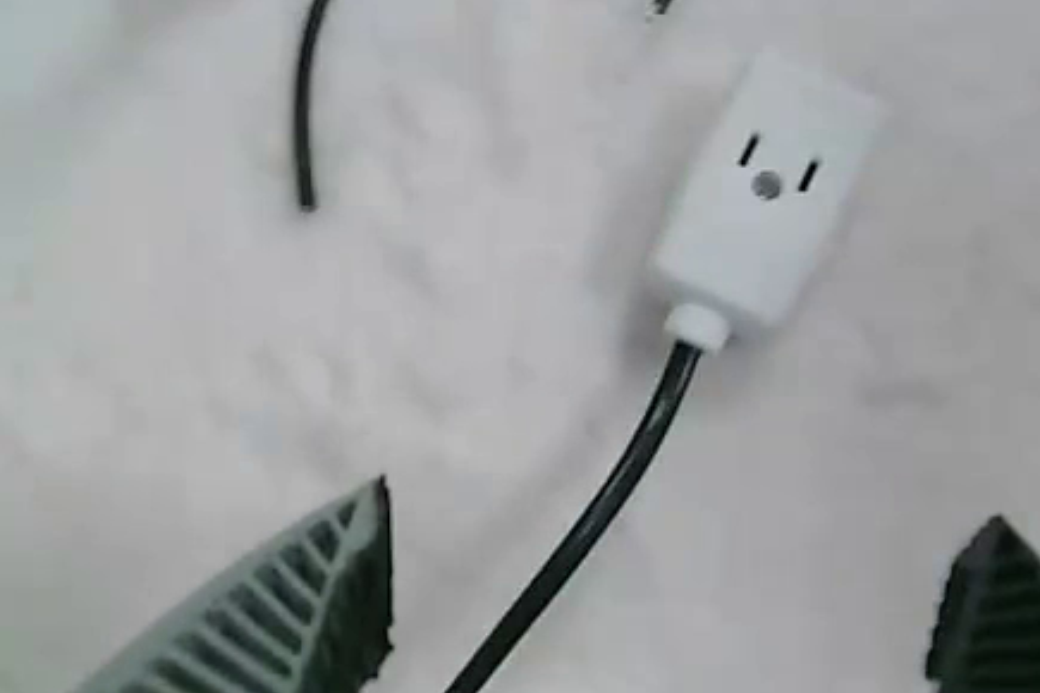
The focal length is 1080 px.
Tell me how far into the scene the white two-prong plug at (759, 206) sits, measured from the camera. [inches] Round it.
It's 9 inches away.
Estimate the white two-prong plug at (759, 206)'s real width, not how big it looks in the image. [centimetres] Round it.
It measures about 3 centimetres.
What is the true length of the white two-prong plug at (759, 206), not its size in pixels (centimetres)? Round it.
That's around 6 centimetres.
